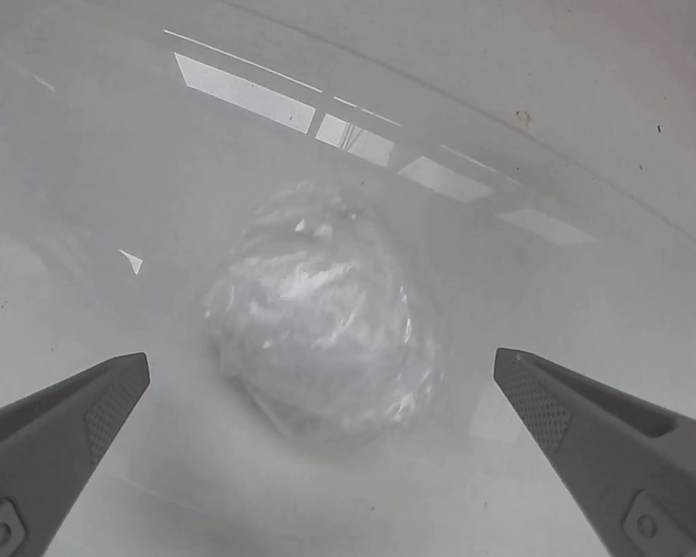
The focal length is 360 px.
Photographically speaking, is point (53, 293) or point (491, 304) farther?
point (491, 304)

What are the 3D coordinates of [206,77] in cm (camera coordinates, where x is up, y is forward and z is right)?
(8.5, 13.1, -6.2)

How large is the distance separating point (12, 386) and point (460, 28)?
0.927 feet

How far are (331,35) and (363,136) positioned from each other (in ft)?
0.175

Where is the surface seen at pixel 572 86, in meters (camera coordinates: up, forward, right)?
(0.107, 0.179, 0.142)

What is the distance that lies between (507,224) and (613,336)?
0.103 metres

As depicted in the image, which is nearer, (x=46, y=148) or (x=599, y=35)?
(x=46, y=148)

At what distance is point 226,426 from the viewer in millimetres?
143

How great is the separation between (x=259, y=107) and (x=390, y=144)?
6.1 cm

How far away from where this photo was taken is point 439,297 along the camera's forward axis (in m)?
0.161

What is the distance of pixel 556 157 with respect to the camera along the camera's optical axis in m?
0.176

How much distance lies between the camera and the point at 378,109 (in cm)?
15.0

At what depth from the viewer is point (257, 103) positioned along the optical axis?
0.137 metres

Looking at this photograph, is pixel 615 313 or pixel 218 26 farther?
pixel 615 313

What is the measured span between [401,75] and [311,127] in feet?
0.175

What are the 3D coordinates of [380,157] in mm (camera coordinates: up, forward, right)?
(53, 152, 15)

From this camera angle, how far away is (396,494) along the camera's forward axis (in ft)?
0.535

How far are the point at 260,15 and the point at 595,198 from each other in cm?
20.8

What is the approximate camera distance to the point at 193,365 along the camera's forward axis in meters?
0.139

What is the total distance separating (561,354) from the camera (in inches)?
7.12

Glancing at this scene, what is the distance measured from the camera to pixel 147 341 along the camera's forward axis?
13.4cm
